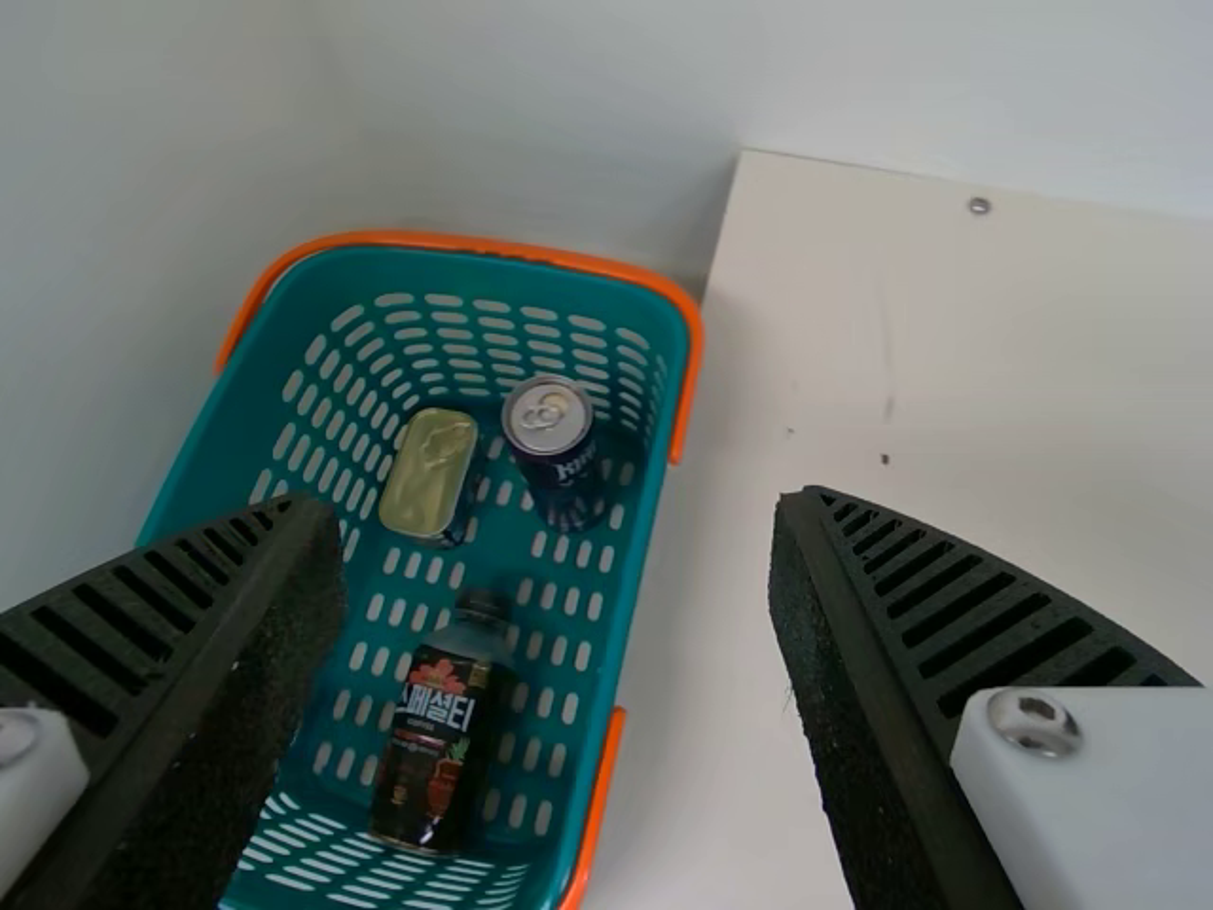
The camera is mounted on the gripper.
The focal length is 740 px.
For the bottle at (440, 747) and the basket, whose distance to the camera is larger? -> The basket.
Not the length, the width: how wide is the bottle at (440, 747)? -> 66 mm.
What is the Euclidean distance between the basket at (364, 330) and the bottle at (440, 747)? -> 286 mm.
